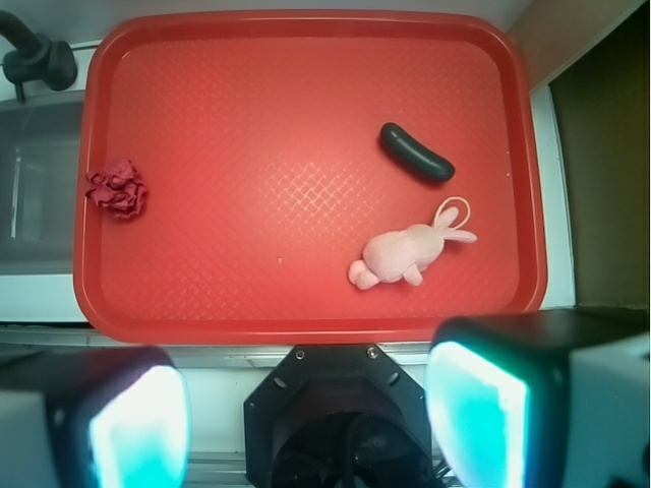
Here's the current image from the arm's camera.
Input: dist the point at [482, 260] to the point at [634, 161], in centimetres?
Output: 14.3
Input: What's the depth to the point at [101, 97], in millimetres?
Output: 304
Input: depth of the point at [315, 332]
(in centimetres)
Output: 28.2
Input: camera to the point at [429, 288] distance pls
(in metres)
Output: 0.299
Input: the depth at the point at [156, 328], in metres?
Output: 0.286
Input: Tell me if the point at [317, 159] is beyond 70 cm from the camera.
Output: No
